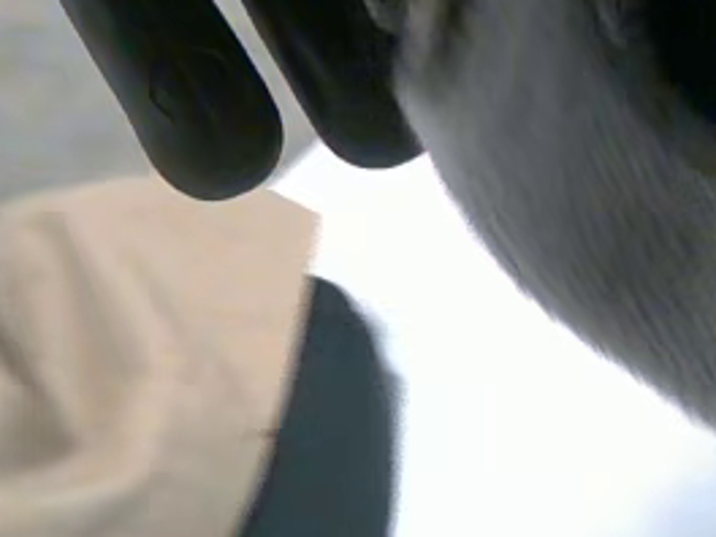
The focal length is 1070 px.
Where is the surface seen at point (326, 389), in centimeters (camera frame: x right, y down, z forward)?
(-0.9, 4.0, 36.4)

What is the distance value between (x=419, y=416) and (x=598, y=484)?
9.7 centimetres

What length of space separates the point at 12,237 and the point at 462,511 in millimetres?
194

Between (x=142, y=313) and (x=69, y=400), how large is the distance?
0.037 m

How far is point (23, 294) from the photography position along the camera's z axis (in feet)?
1.256

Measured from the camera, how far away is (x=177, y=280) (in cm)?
37.5

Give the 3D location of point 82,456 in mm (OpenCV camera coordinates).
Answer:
(-77, 53, 322)

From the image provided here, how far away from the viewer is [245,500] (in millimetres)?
328

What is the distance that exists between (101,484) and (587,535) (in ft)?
0.432

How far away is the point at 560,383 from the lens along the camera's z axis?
342 millimetres

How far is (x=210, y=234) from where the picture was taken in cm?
38.9

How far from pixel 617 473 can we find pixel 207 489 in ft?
0.385

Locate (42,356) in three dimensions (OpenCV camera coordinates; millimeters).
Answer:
(-100, 28, 362)

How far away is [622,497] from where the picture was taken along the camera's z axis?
11.38 inches

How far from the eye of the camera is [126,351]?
1.167 feet

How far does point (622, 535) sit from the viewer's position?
280 millimetres

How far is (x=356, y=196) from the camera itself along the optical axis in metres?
0.589
